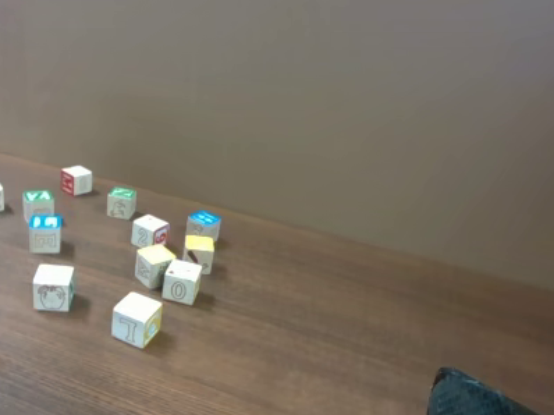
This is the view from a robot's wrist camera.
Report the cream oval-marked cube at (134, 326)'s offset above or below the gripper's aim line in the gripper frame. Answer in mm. Shift 153 mm down.
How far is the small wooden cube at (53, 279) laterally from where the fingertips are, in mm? Approximately 137 mm left.
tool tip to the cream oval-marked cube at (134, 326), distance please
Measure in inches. I'd put it at 10.8 in.
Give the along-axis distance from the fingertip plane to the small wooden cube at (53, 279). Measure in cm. I'd say 25.8 cm.
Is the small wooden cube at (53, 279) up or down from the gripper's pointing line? It's down in the gripper's frame.
